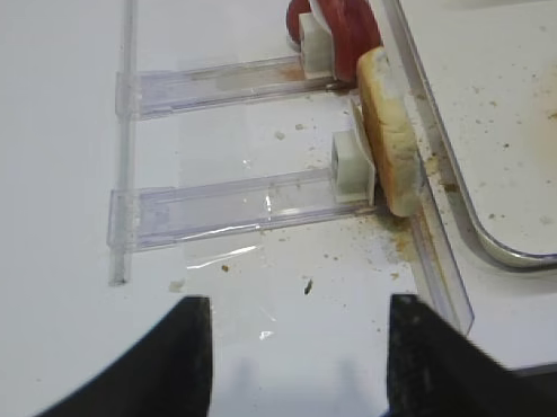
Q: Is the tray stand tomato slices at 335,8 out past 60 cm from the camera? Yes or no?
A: No
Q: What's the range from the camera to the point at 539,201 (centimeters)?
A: 31.4 cm
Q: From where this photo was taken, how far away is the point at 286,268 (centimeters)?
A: 30.7 cm
